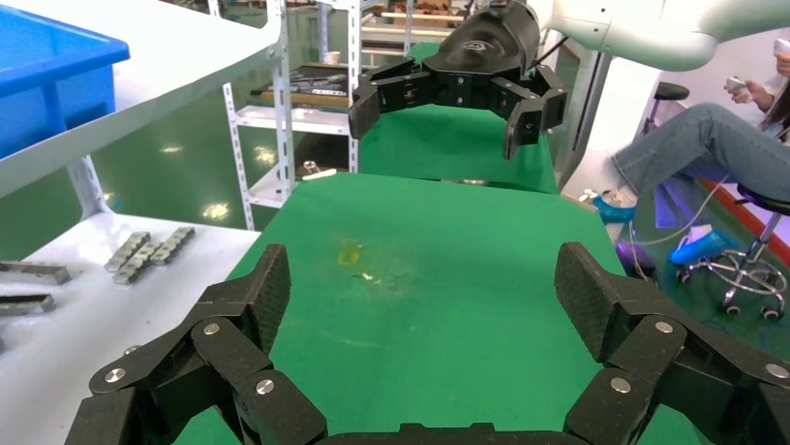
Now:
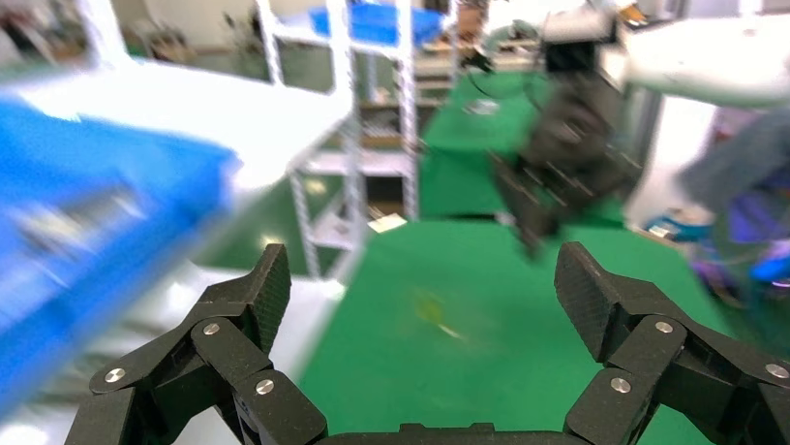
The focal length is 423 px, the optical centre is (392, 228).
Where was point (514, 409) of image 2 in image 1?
[422, 349]
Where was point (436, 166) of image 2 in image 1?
[377, 124]
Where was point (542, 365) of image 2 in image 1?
[455, 309]
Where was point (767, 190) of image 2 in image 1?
[687, 179]
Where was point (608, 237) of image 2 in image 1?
[535, 199]
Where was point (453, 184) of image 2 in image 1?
[397, 149]
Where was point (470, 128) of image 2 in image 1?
hidden
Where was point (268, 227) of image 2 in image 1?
[207, 186]
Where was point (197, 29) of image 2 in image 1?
out of view
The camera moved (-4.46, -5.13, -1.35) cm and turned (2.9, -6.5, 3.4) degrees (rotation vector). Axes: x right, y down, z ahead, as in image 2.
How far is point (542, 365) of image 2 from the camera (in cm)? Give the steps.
Same point in image 1: (455, 309)
Lens distortion: small
With the camera's turn undone = (455, 309) rotated by (-2.9, 6.5, -3.4) degrees = (512, 328)
Disparity in y = 328 - 365 = -37 px
Pixels from centre = 328 - 228 = 100 px
Depth = (focal length × move down - pixels from centre × move ahead) / disparity = (423 × (-5.13) - 100 × (-1.35)) / (-37) = (-2169.99 - (-135)) / (-37) = -2034.99 / (-37) = 55.0 cm
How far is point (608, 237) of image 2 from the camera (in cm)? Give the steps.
Same point in image 1: (535, 199)
Lens distortion: small
With the camera's turn undone = (535, 199) rotated by (-2.9, 6.5, -3.4) degrees = (589, 209)
Disparity in y = 209 - 237 = -28 px
Pixels from centre = 209 - 228 = -19 px
Depth = (focal length × move down - pixels from centre × move ahead) / disparity = (423 × (-5.13) - (-19) × (-1.35)) / (-28) = (-2169.99 - 25.65) / (-28) = -2195.64 / (-28) = 78.4 cm
